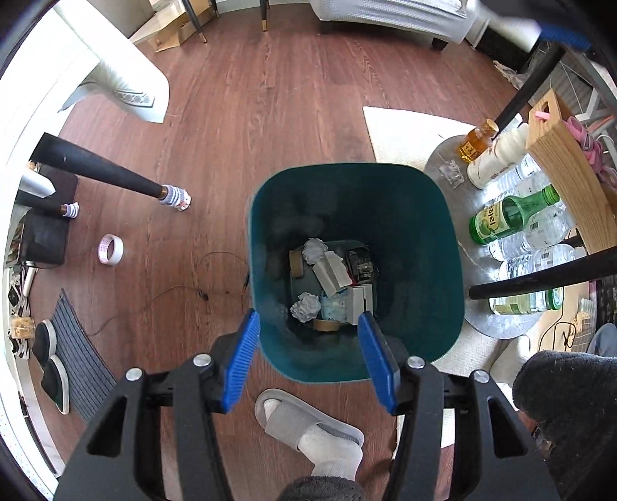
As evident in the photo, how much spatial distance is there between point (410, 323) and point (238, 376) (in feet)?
1.008

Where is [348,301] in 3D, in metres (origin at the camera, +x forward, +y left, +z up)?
(0.448, -0.081, -0.090)

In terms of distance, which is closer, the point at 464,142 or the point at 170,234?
the point at 464,142

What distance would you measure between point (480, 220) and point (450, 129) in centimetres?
44.1

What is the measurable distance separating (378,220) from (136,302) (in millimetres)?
603

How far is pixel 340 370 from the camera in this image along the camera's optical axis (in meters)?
0.233

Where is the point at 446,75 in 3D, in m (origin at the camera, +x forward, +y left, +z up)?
(0.642, -0.586, 0.756)

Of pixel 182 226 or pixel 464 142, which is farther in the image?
pixel 182 226

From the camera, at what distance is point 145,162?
22.23 inches

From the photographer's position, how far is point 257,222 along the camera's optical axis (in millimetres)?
248

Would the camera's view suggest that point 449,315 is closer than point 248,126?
Yes

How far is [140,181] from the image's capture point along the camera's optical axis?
1.194ft

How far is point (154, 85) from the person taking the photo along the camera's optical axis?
200mm

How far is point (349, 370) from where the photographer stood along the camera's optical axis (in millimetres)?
229

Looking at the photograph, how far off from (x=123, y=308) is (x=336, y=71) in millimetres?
978

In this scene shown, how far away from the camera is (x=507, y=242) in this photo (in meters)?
0.357

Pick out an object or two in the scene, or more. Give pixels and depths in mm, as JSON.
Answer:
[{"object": "tape core", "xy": [326, 325], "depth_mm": 458}, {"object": "teal trash bin", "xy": [443, 246], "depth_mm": 249}]

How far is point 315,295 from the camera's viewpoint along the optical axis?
0.480 meters
